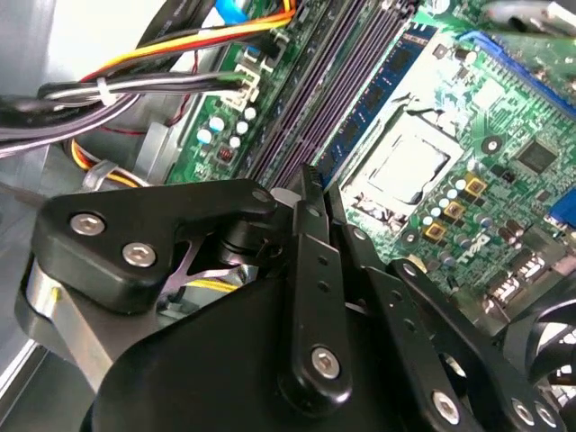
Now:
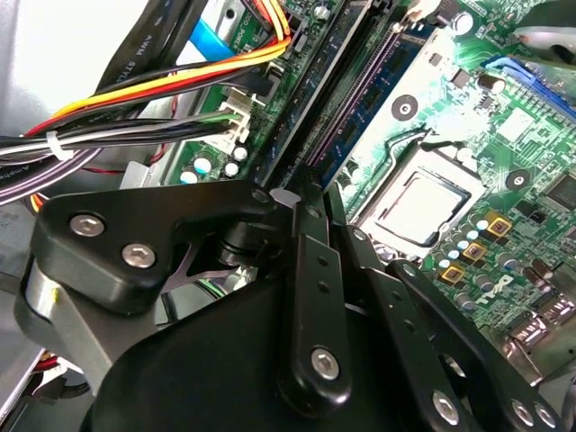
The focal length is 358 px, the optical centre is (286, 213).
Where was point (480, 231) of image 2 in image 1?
[459, 191]
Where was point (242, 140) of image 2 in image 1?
[252, 100]
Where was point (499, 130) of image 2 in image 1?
[474, 99]
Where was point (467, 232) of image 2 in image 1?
[447, 191]
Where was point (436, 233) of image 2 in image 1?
[420, 193]
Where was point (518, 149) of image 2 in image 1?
[491, 117]
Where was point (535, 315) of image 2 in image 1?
[511, 274]
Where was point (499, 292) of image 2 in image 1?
[478, 251]
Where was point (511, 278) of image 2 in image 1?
[488, 238]
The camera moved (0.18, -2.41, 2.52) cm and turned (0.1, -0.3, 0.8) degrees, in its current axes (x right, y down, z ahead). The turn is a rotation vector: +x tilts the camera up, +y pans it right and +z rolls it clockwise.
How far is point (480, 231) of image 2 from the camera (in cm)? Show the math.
Same point in image 1: (459, 191)
Lens distortion: small
With the camera's turn undone = (459, 191) rotated by (-0.1, 0.3, -0.8) degrees = (461, 189)
Disparity in y = 189 - 231 = -42 px
Pixels from centre = 189 - 213 = -24 px
Depth = (focal length · move down - pixels from centre · move ahead) / disparity = (358 · (-2.41) - (-24) · 2.52) / (-42) = (-862.78 - (-60.48)) / (-42) = -802.3 / (-42) = 19.1 cm
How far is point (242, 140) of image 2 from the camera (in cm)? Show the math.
Same point in image 1: (252, 100)
Lens distortion: small
With the camera's turn undone = (252, 100) rotated by (-0.1, 0.3, -0.8) degrees = (252, 101)
Disparity in y = 101 - 140 = -39 px
Pixels from centre = 101 - 213 = -112 px
Depth = (focal length · move down - pixels from centre · move ahead) / disparity = (358 · (-2.41) - (-112) · 2.52) / (-39) = (-862.78 - (-282.24)) / (-39) = -580.54 / (-39) = 14.9 cm
